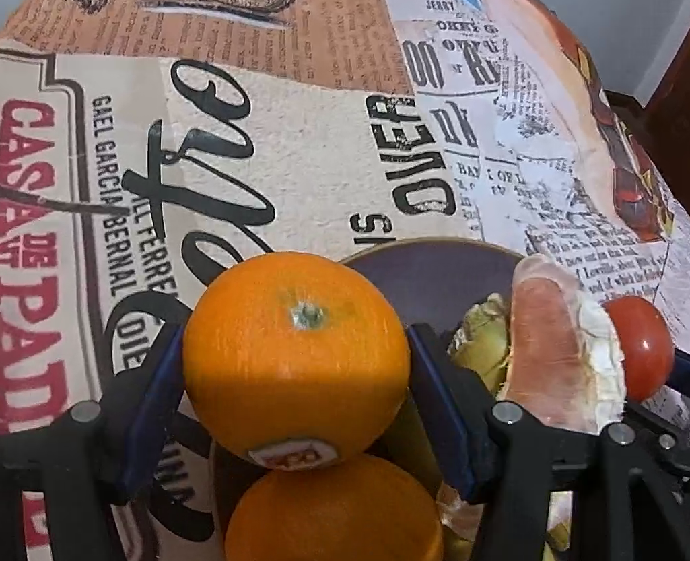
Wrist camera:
Input: How much distance separates the camera from the spot at <4, 209>? Reply in plain English.
Output: 0.163 meters from the camera.
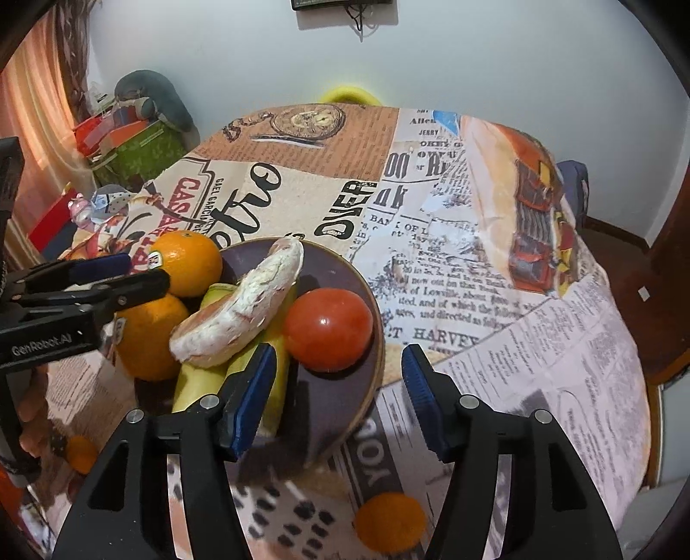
Input: How much distance separates the camera from the spot at <188, 371>? Reply in plain English.
Output: 0.137 meters from the camera.
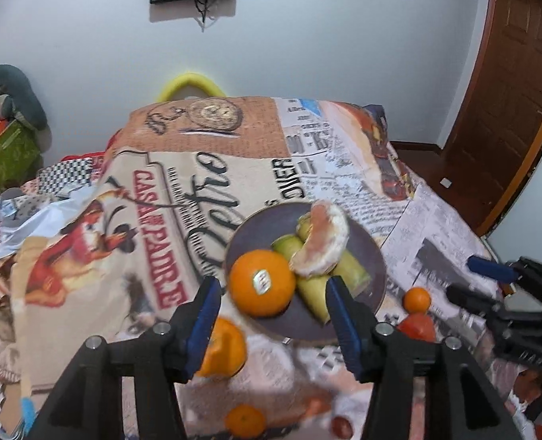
Input: How much distance separates the camera from the spot at <269, 343>? Reply in plain English.
Output: 0.225 meters from the camera.
